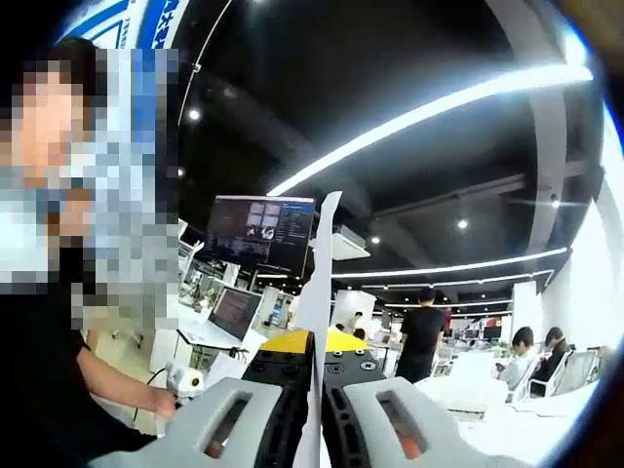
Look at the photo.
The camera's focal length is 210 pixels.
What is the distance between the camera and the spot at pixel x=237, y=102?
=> roughly 199.1 cm
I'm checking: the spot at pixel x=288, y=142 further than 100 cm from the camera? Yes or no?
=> yes
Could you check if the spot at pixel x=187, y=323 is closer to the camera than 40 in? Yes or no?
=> yes
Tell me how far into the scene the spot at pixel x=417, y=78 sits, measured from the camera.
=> roughly 128.6 cm
